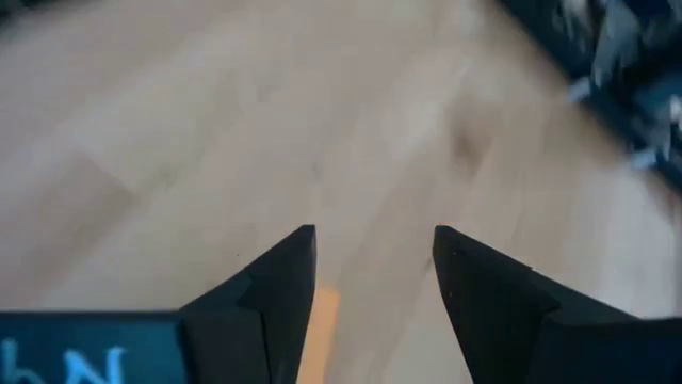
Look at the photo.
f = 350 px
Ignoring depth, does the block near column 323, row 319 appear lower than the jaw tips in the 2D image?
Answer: Yes.
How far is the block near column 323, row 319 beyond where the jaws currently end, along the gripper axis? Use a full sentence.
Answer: To be level with the block near column 323, row 319, the gripper must still advance 0.038 meters.
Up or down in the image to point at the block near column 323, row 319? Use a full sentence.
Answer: From the wrist cam's viewpoint, getting the tool on the block near column 323, row 319 means going down.
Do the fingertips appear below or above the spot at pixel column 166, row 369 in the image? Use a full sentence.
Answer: The fingertips appear above the spot at pixel column 166, row 369 in the image.
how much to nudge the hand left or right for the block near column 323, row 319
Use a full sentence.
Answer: The left/right displacement of the block near column 323, row 319 relative to the tool tip is 0.018 meters to the left.
